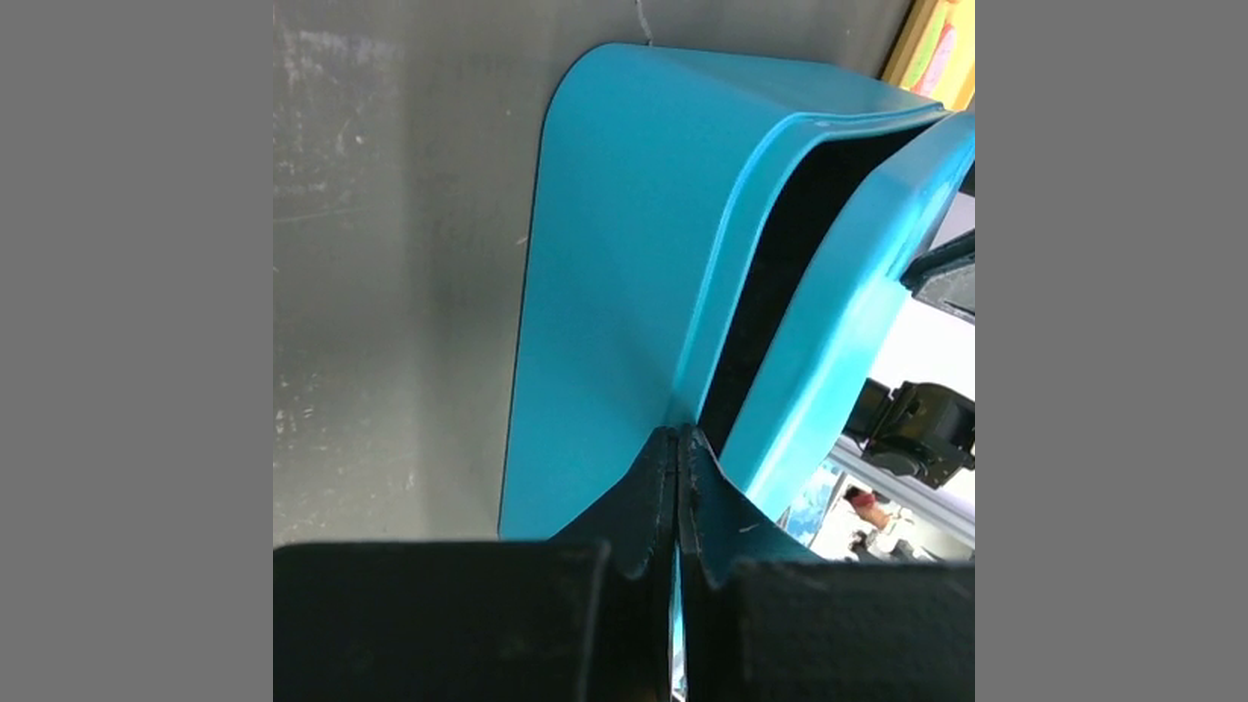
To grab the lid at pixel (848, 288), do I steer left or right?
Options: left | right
right
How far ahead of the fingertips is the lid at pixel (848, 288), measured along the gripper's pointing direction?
0.009m
